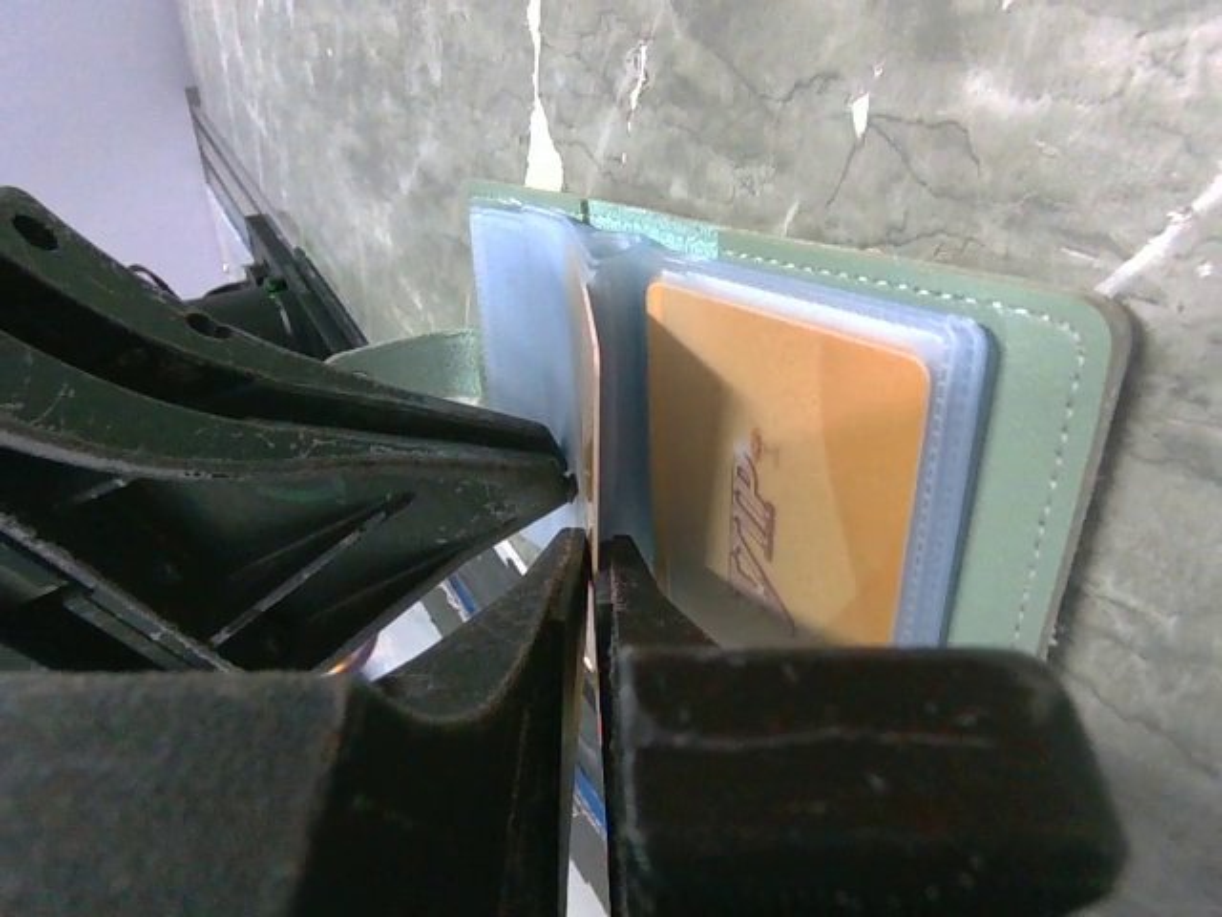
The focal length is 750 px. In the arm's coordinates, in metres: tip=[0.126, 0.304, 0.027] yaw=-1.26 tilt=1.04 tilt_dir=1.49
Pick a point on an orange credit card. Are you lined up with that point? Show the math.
Orange credit card: at (787, 425)
Spot straight below the gripper: (679, 511)
Error right in the picture ≈ 0.036 m
Error up in the picture ≈ 0.041 m
Picture right, in the arm's axes = (cos(yaw), sin(yaw)) = (cos(-1.26), sin(-1.26)) = (0.306, -0.952)
Picture up, in the arm's axes = (-sin(yaw), cos(yaw)) = (0.952, 0.306)
Move = error right · picture right + error up · picture up = 0.036 · (0.306, -0.952) + 0.041 · (0.952, 0.306) = (0.050, -0.022) m
Goal = tip + move = (0.126, 0.304) + (0.050, -0.022) = (0.176, 0.282) m
Distance to move = √(0.050² + (-0.022)²) = 0.055 m
Lined up (within 0.02 m)? 0.055 ≥ 0.02, so no
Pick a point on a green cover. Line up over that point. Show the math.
Green cover: at (1062, 342)
Spot straight below the gripper: (679, 511)
Error right in the picture ≈ 0.065 m
Error up in the picture ≈ 0.062 m
Picture right, in the arm's axes = (cos(yaw), sin(yaw)) = (cos(-1.26), sin(-1.26)) = (0.306, -0.952)
Picture up, in the arm's axes = (-sin(yaw), cos(yaw)) = (0.952, 0.306)
Move = error right · picture right + error up · picture up = 0.065 · (0.306, -0.952) + 0.062 · (0.952, 0.306) = (0.079, -0.043) m
Goal = tip + move = (0.126, 0.304) + (0.079, -0.043) = (0.205, 0.261) m
Distance to move = √(0.079² + (-0.043)²) = 0.090 m
Lined up to begin with (within 0.02 m)? 0.090 ≥ 0.02, so no
